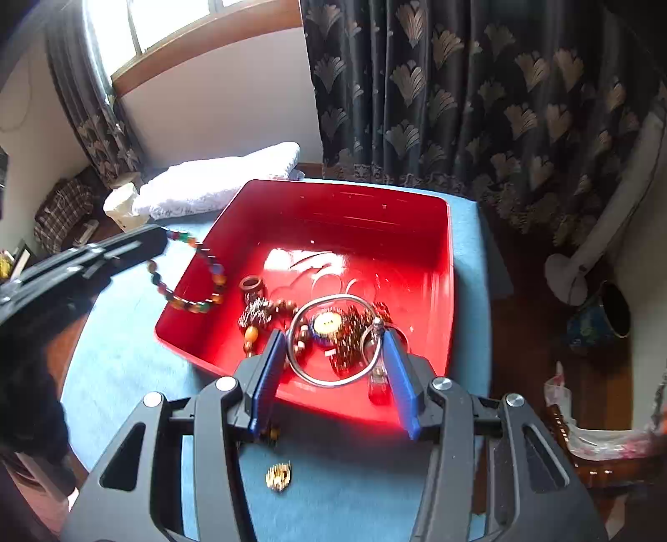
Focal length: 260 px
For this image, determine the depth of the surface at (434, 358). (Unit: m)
The surface at (434, 358) sits about 0.196m away.
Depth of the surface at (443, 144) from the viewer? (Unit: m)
0.697m, roughly.
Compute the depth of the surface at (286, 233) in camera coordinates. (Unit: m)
0.331m, roughly.
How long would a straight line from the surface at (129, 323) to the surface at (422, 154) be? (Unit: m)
Just about 0.848m.
